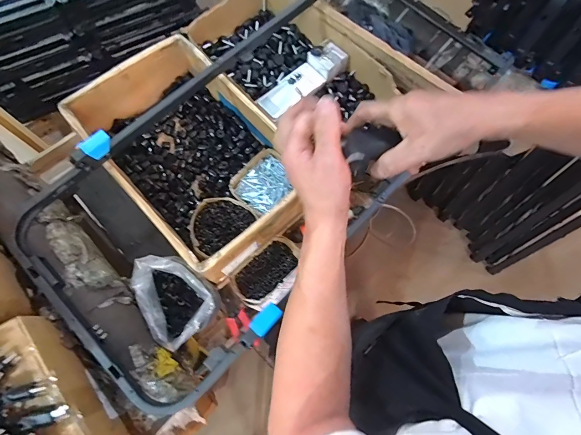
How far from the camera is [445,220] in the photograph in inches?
64.26

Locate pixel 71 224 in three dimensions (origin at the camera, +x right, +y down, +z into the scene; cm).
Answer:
(-45.5, 1.5, 67.8)

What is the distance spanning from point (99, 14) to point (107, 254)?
114.9 cm

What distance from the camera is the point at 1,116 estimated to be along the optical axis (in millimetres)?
1122

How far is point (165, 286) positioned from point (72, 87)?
131.9cm

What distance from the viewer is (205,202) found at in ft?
2.626

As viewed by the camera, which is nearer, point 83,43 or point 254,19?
point 254,19

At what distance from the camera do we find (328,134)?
34.1cm

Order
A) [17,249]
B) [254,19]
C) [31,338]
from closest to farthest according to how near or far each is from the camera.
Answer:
[31,338] < [17,249] < [254,19]

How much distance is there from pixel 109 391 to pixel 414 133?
26.09 inches

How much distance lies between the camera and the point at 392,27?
86.5 cm

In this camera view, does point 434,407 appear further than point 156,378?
No

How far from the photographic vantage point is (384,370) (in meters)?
0.401

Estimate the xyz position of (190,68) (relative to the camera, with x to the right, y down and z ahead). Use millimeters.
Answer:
(-283, -423, 925)

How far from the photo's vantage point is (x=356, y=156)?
0.359 meters

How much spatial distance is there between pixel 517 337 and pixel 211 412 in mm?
1210

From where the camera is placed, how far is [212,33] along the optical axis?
3.289 ft

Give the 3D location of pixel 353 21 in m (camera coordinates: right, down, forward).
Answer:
(0.170, -0.527, 0.879)

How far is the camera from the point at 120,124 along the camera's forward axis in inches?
34.65

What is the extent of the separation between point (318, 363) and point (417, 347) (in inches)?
4.44

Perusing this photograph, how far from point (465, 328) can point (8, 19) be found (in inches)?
67.44

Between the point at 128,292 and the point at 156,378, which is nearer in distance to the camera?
the point at 156,378

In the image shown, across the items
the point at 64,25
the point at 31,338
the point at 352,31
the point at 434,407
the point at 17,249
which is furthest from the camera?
the point at 64,25
